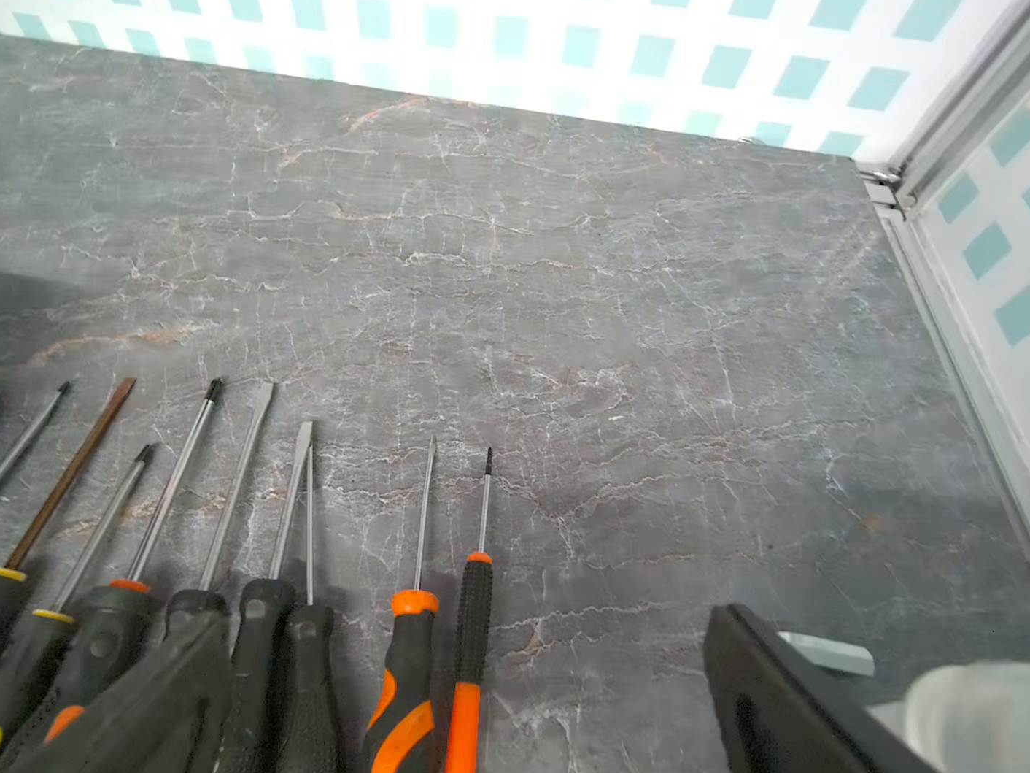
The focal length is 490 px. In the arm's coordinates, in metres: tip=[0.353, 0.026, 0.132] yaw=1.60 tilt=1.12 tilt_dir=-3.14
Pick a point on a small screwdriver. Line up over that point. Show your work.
Small screwdriver: pixel (473, 619)
Going straight down, the gripper lands at: (453, 707)
Offset right in the picture ~ 0.007 m
Offset up in the picture ~ 0.029 m
Picture right, in the arm's axes = (cos(yaw), sin(yaw)) = (cos(1.60), sin(1.60)) = (-0.029, 1.000)
Picture up, in the arm's axes = (-sin(yaw), cos(yaw)) = (-1.000, -0.029)
Move = offset right * picture right + offset up * picture up = 0.007 * (-0.029, 1.000) + 0.029 * (-1.000, -0.029) = (-0.029, 0.006) m
Target = tip + move = (0.353, 0.026) + (-0.029, 0.006) = (0.324, 0.032) m
Length of the move = sqrt((-0.029)**2 + 0.006**2) = 0.030 m
Lined up to begin with (within 0.02 m)? 0.030 >= 0.02, so no
